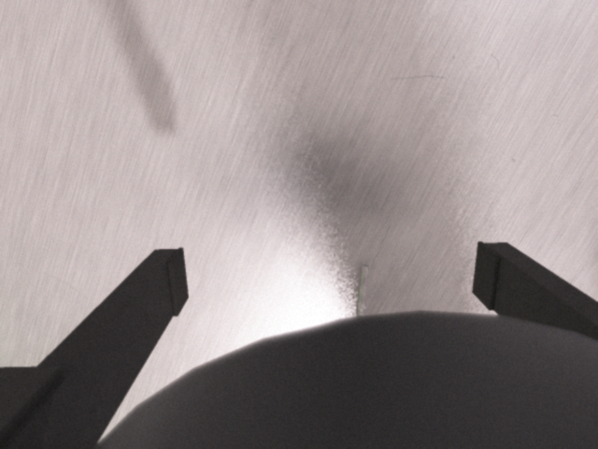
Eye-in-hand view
<question>Please estimate how far the spot at pixel (x=479, y=176) lies from the spot at pixel (x=187, y=34). Report lengths in cm. Number only.</question>
<answer>15.3</answer>
<question>Please estimate how far the spot at pixel (x=215, y=163) lies from the spot at pixel (x=279, y=158). Report lengths in cm. Number only.</question>
<answer>3.1</answer>
<question>Please estimate how far the spot at pixel (x=184, y=221) lies from the spot at pixel (x=559, y=149). Report lengths in cm. Number only.</question>
<answer>18.8</answer>
<question>How far is the spot at pixel (x=184, y=221) from me, looking through this camera (cm)? Number only.</question>
<answer>19.9</answer>
<question>distance from camera to the spot at pixel (x=215, y=163) (cm)? Number only.</question>
<answer>19.1</answer>
<question>Distance of the spot at pixel (x=74, y=35) from the lens (cm)? Number only.</question>
<answer>17.5</answer>
<question>how far away is the spot at pixel (x=279, y=158) from the camera in this shot
Report lengths in cm. Number only.</question>
<answer>19.1</answer>
<question>Need depth of the spot at pixel (x=187, y=34) from the camera. Report lengths in cm. Number only.</question>
<answer>17.5</answer>
